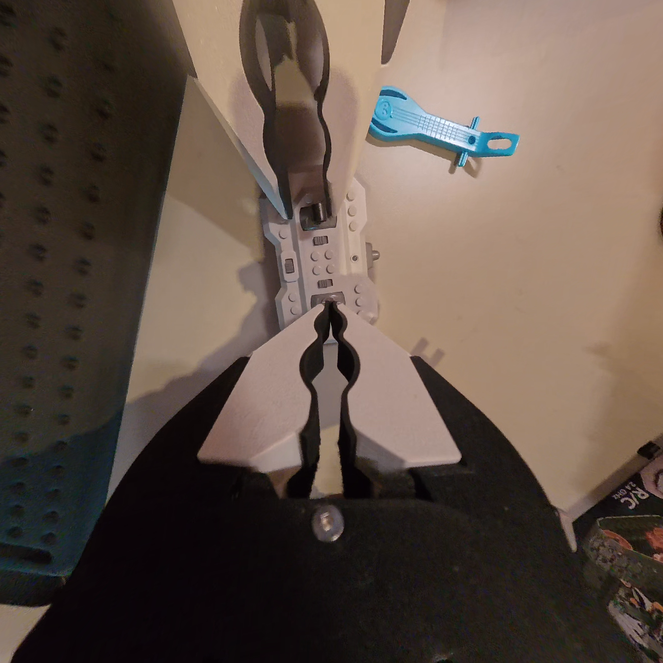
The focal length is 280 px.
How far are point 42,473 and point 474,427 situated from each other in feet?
0.938

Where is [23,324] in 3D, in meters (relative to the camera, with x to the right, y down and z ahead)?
(-0.190, -0.004, 0.172)

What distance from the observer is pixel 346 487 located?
25.1 cm

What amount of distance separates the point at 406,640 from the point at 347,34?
150 millimetres

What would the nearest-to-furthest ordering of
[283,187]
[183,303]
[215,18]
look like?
[215,18] < [283,187] < [183,303]

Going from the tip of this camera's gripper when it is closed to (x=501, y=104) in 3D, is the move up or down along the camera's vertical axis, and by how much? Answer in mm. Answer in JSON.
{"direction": "up", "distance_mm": 132}

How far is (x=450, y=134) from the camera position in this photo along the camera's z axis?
174 mm

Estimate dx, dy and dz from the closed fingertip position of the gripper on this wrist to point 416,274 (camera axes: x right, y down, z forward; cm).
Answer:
(6.2, -2.7, 5.3)

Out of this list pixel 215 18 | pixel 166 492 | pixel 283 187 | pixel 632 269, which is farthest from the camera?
pixel 632 269

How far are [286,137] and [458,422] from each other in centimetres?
18.8

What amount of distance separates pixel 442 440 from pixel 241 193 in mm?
183

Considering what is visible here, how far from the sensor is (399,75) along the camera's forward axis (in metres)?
0.171

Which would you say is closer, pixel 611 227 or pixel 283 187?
pixel 283 187

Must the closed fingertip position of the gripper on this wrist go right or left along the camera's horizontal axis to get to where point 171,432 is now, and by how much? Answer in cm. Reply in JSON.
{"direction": "left", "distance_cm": 4.0}

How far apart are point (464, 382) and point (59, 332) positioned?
0.292 metres

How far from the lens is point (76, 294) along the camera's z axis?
0.558 feet

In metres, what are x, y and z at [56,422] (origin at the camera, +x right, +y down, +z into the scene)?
(-0.188, 0.062, 0.190)

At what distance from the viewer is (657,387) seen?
0.252 meters

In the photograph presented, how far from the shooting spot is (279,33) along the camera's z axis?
0.525 feet

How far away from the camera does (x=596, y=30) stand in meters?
0.173

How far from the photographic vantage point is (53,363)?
0.589ft

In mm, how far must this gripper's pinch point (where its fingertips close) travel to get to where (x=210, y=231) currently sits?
102

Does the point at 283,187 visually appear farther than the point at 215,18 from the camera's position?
Yes

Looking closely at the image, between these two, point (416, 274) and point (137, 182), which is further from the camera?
point (416, 274)

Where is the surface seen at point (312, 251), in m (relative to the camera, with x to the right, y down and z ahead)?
(-0.011, -0.046, 0.160)

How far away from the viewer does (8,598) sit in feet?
0.796

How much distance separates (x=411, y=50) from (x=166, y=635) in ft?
0.846
